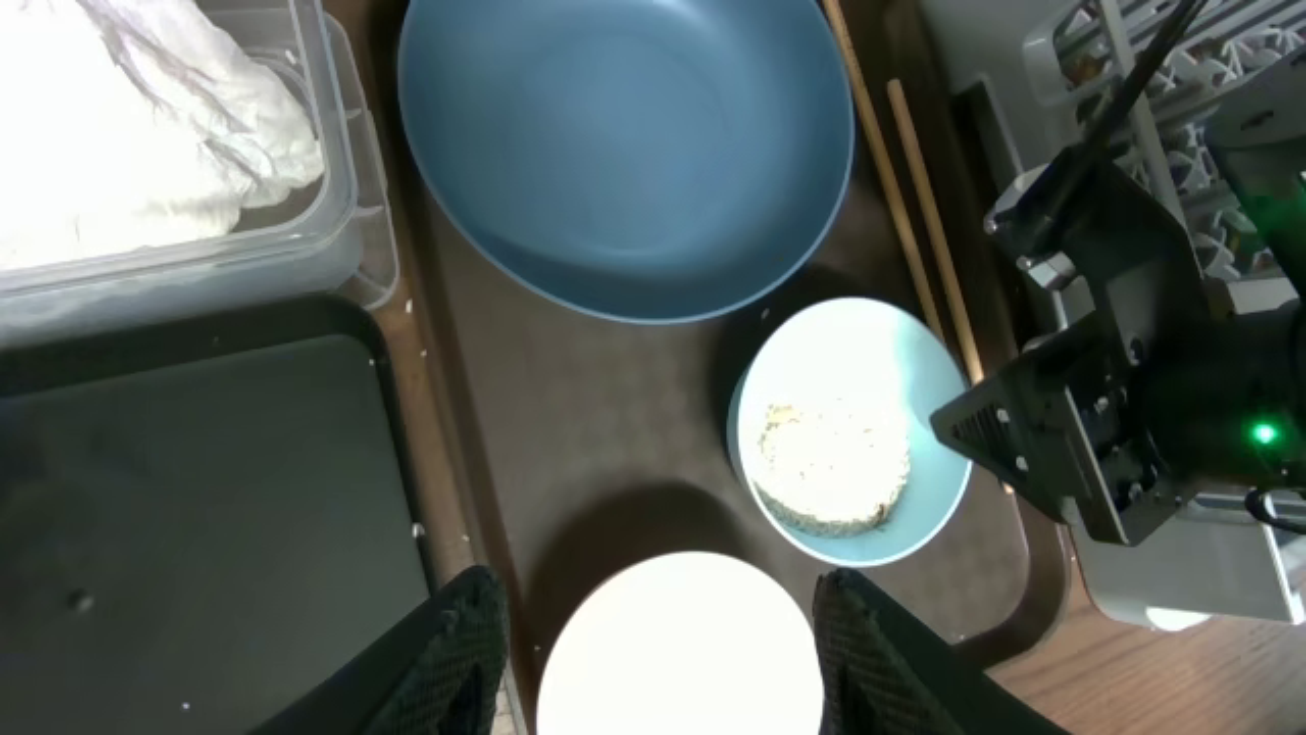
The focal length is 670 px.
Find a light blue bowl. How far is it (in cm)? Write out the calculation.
Location: (854, 346)
Edge pixels: (765, 343), (944, 522)
Apparent size = sqrt((944 - 765)**2 + (522 - 343)**2) = 253 px
Actual size ~ 12.3 cm
Depth = focal length * actual size / apparent size = 670 * 12.3 / 253 = 32.6 cm
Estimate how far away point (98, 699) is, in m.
0.254
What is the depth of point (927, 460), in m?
0.332
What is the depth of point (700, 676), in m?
0.295
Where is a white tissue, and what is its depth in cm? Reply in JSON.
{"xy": [156, 131], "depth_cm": 23.9}
